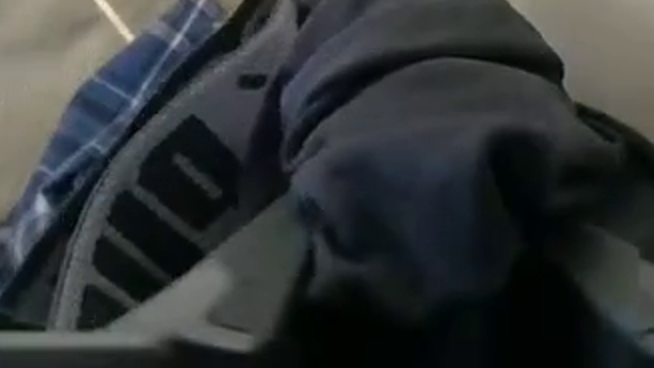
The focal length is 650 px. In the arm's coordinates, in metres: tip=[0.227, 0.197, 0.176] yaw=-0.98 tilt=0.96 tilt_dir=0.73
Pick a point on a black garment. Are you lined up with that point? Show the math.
Black garment: at (423, 159)
Where the gripper would land if it went straight down: (415, 209)
Offset right in the image ≈ 0.005 m
Offset up in the image ≈ -0.009 m, ignoring height (the point only appears above the landing spot because of the viewpoint)
Image right, in the arm's axes = (cos(yaw), sin(yaw)) = (cos(-0.98), sin(-0.98)) = (0.557, -0.830)
Image up, in the arm's axes = (-sin(yaw), cos(yaw)) = (0.830, 0.557)
Move = offset right × image right + offset up × image up = 0.005 × (0.557, -0.830) + (-0.009) × (0.830, 0.557) = (-0.005, -0.009) m
Goal = tip + move = (0.227, 0.197) + (-0.005, -0.009) = (0.222, 0.188) m
Distance to move = √((-0.005)² + (-0.009)²) = 0.010 m
Lined up (within 0.02 m)? 0.010 < 0.02, so yes
